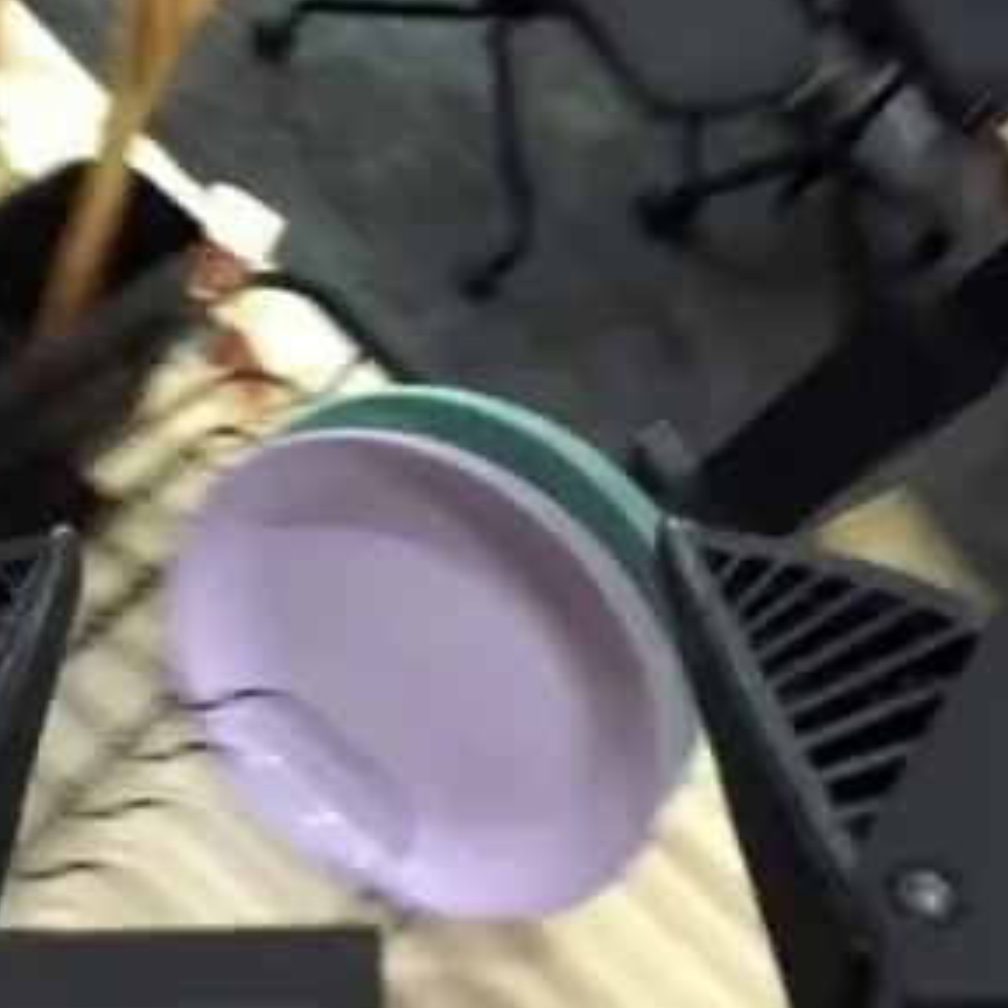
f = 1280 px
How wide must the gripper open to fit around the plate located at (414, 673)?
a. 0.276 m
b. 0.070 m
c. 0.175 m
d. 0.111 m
c

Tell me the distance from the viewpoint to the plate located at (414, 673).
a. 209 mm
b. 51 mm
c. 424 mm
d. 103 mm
c

